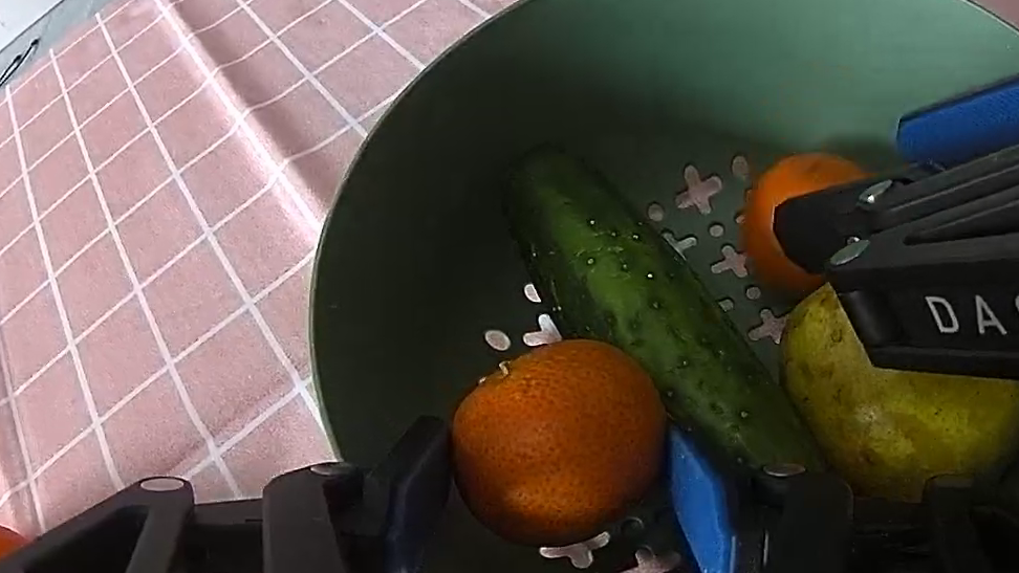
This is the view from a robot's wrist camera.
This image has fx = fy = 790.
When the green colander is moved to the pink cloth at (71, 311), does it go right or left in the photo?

Left

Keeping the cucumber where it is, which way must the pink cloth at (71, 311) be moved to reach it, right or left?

Right

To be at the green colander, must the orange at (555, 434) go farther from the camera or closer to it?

Farther

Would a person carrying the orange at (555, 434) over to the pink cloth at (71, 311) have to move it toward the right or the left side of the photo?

Left

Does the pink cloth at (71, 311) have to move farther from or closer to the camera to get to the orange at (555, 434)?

Closer

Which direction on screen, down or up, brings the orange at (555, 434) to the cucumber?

Up

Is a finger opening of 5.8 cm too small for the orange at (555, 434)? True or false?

False

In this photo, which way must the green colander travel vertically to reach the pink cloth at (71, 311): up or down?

Down

